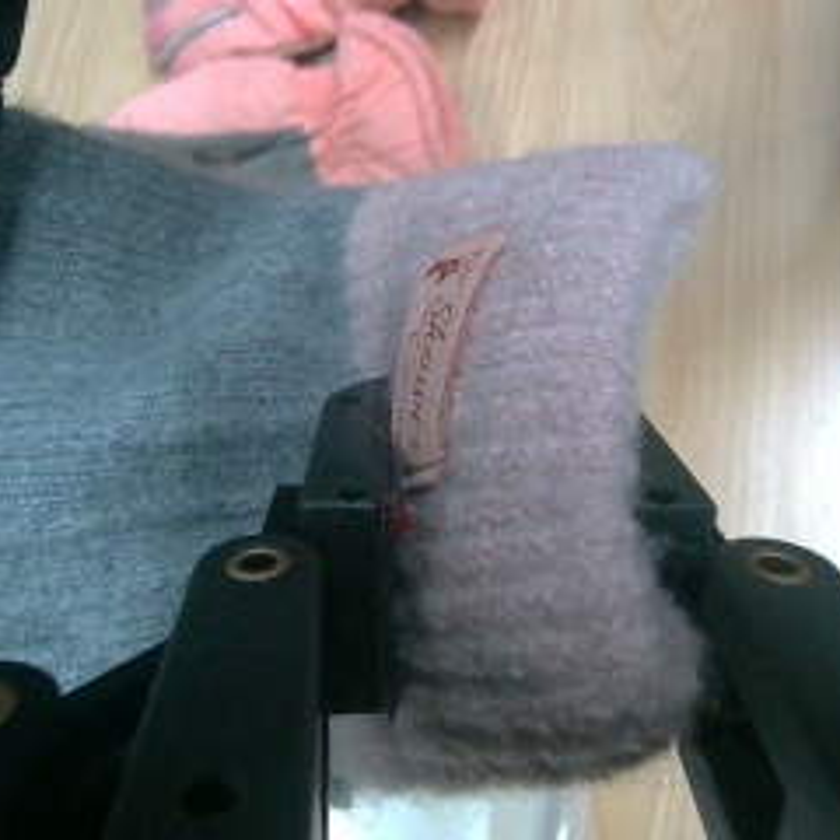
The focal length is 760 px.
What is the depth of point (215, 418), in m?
0.15
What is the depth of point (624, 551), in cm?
8.1
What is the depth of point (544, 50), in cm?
36.8
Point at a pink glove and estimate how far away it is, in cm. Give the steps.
Position in the image: (316, 82)
Edge pixels: (141, 92), (449, 92)
Apparent span = 449 − 141 = 308 px
Physical span ≈ 14.7 cm
Distance = focal length × physical span ÷ apparent span = 760 × 14.7 ÷ 308 = 36.3 cm
